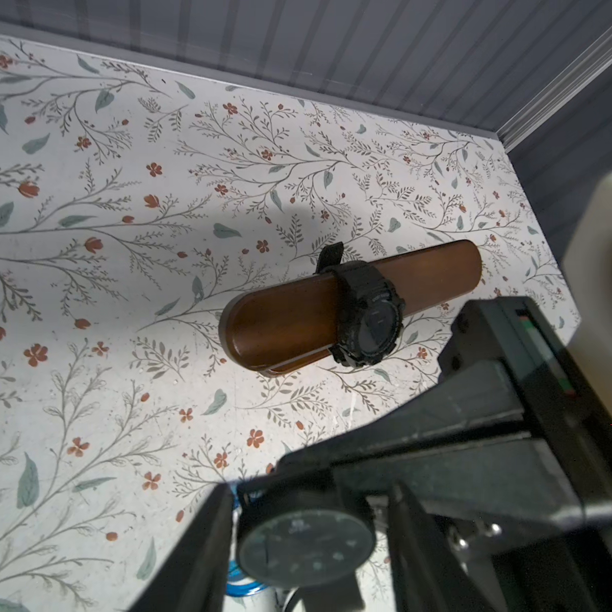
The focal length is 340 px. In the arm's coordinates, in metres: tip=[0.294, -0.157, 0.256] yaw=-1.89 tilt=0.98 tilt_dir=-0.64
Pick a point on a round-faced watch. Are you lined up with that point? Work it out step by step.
Round-faced watch: at (304, 546)
Spot straight below the gripper: (304, 499)
Error right in the image ≈ -0.001 m
Error up in the image ≈ -0.011 m
Image right, in the arm's axes = (cos(yaw), sin(yaw)) = (cos(-1.89), sin(-1.89)) = (-0.314, -0.949)
Image up, in the arm's axes = (-sin(yaw), cos(yaw)) = (0.949, -0.314)
Move = error right × image right + error up × image up = -0.001 × (-0.314, -0.949) + (-0.011) × (0.949, -0.314) = (-0.010, 0.004) m
Goal = tip + move = (0.294, -0.157) + (-0.010, 0.004) = (0.284, -0.153) m
Distance to move = √((-0.010)² + 0.004²) = 0.011 m
Lined up (within 0.02 m)? 0.011 < 0.02, so yes
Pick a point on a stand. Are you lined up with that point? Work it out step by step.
Stand: at (292, 324)
Spot straight below the gripper: (304, 499)
Error right in the image ≈ 0.030 m, after correcting for the viewing angle (in raw pixels, the point is left of the landing spot)
Error up in the image ≈ 0.084 m
Image right, in the arm's axes = (cos(yaw), sin(yaw)) = (cos(-1.89), sin(-1.89)) = (-0.314, -0.949)
Image up, in the arm's axes = (-sin(yaw), cos(yaw)) = (0.949, -0.314)
Move = error right × image right + error up × image up = 0.030 × (-0.314, -0.949) + 0.084 × (0.949, -0.314) = (0.070, -0.055) m
Goal = tip + move = (0.294, -0.157) + (0.070, -0.055) = (0.364, -0.212) m
Distance to move = √(0.070² + (-0.055)²) = 0.089 m
Lined up (within 0.02 m)? 0.089 ≥ 0.02, so no
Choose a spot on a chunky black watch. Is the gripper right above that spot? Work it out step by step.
Chunky black watch: at (371, 324)
Spot straight below the gripper: (304, 499)
Error right in the image ≈ 0.080 m
Error up in the image ≈ 0.089 m
Image right, in the arm's axes = (cos(yaw), sin(yaw)) = (cos(-1.89), sin(-1.89)) = (-0.314, -0.949)
Image up, in the arm's axes = (-sin(yaw), cos(yaw)) = (0.949, -0.314)
Move = error right × image right + error up × image up = 0.080 × (-0.314, -0.949) + 0.089 × (0.949, -0.314) = (0.059, -0.104) m
Goal = tip + move = (0.294, -0.157) + (0.059, -0.104) = (0.353, -0.261) m
Distance to move = √(0.059² + (-0.104)²) = 0.120 m
Lined up (within 0.02 m)? 0.120 ≥ 0.02, so no
